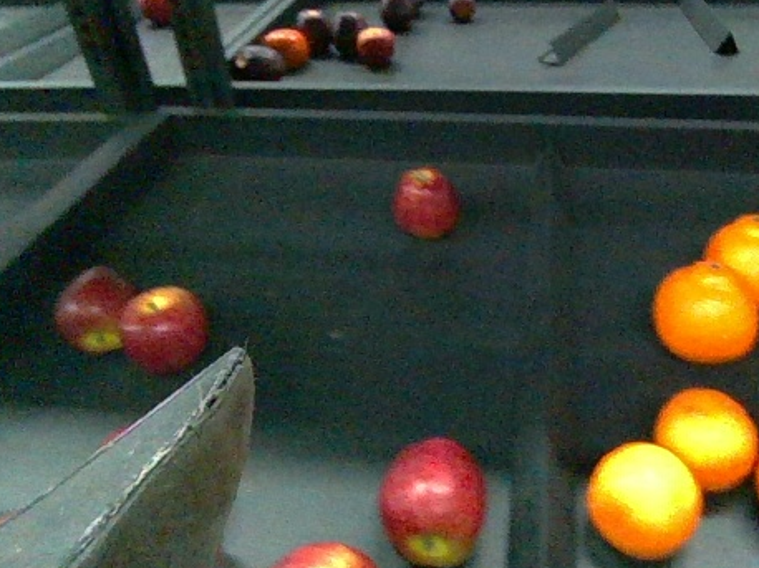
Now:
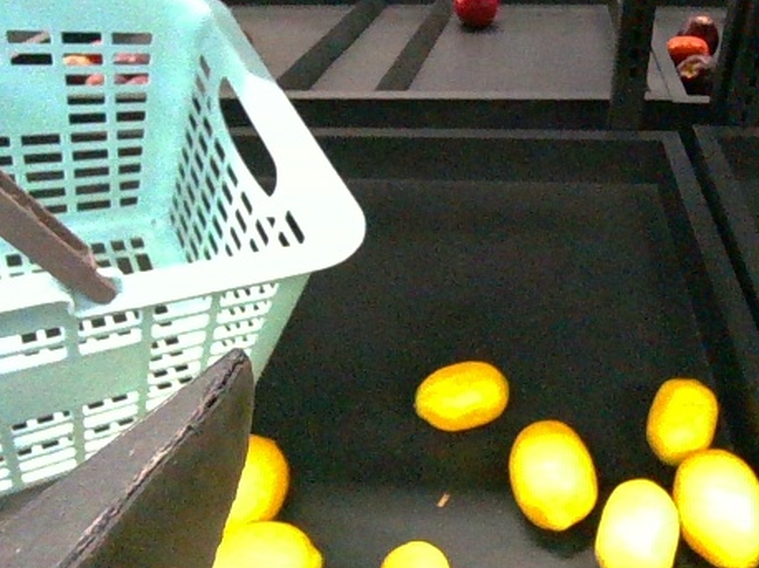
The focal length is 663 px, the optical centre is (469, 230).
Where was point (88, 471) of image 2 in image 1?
on the gripper
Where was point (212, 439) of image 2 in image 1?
on the gripper
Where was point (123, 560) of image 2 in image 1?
on the gripper
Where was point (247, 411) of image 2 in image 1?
on the gripper
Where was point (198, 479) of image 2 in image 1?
on the gripper
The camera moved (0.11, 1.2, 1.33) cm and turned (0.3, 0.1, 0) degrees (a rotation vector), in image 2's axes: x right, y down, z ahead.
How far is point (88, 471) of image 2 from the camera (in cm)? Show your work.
Match in image 1: it moves with the camera, so can't triangulate
Estimated depth ≈ 7.1 cm
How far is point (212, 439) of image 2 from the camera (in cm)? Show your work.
Match in image 1: it moves with the camera, so can't triangulate
Estimated depth ≈ 8.5 cm
